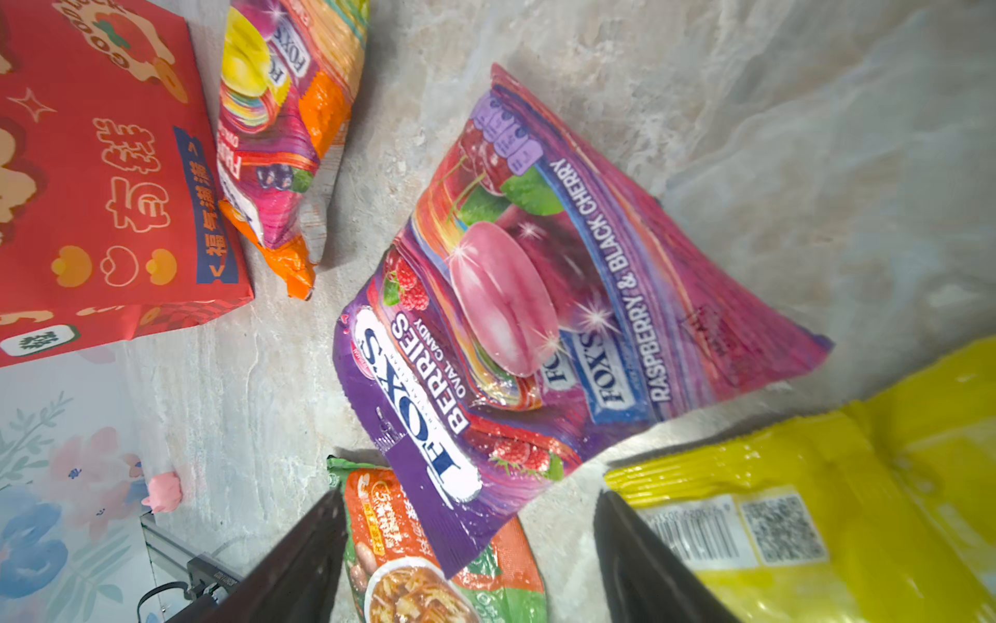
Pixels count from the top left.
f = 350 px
**Question:** How does the arm need to move the fingertips, in the gripper frame, to reach the packet located at [541, 325]? Write numbers in words.
**Answer:** right: two centimetres, up: four centimetres and forward: three centimetres

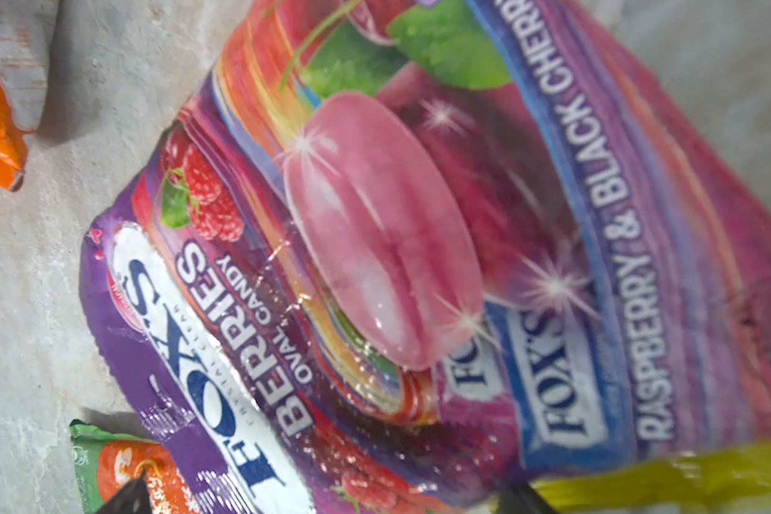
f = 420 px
**Question:** How does the arm need to move the fingertips, in the gripper frame, to reach the packet located at [562, 328]? Write numbers in words.
**Answer:** right: four centimetres, up: five centimetres and back: zero centimetres

